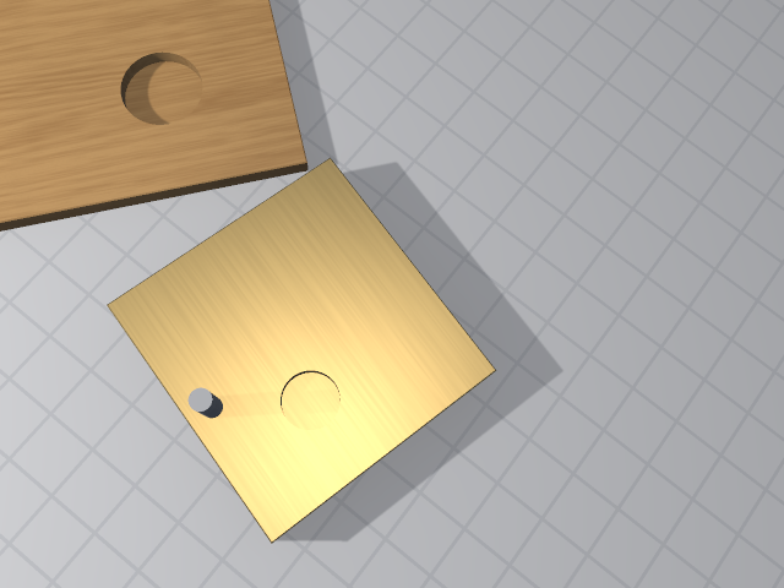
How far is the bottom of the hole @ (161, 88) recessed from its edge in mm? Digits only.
7

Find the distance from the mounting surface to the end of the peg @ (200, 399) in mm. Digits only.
23

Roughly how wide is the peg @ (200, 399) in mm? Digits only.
8

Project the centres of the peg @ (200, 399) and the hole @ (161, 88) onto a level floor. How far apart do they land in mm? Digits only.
131

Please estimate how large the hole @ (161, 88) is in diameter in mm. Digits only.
32

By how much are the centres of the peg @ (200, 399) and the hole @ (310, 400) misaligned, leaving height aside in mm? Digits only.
34

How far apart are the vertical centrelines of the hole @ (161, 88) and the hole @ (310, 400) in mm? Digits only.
140

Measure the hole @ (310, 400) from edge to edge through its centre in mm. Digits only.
21

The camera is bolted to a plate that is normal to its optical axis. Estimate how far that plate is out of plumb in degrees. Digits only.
75

